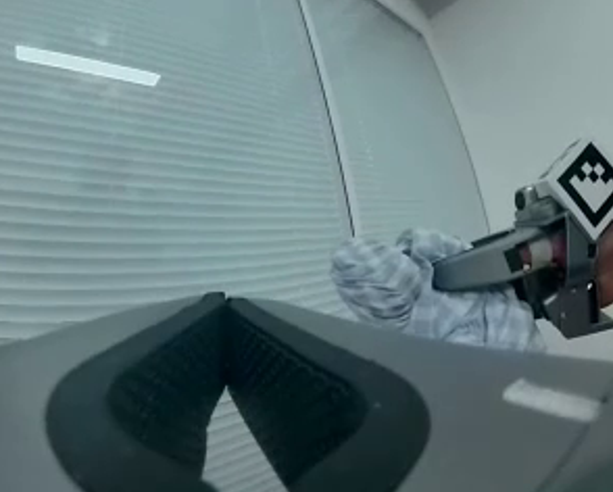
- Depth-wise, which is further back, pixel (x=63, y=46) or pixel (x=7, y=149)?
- Depth comparison of pixel (x=63, y=46) and pixel (x=7, y=149): the farther is pixel (x=63, y=46).
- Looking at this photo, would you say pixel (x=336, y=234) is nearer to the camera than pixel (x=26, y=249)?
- no
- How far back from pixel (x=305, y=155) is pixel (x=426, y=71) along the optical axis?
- The difference in camera distance, pixel (x=426, y=71) minus pixel (x=305, y=155), is 760 mm.
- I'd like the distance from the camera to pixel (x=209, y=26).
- Looking through the camera, pixel (x=209, y=26) is about 577 mm away.
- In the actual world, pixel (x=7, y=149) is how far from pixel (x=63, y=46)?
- The real-world distance between pixel (x=7, y=149) and pixel (x=63, y=46) is approximately 215 mm.
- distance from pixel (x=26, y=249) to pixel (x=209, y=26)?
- Taking depth into account, pixel (x=26, y=249) and pixel (x=209, y=26) are 609 mm apart.
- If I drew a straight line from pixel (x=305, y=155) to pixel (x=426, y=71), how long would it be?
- distance from pixel (x=305, y=155) to pixel (x=426, y=71) is roughly 1206 mm
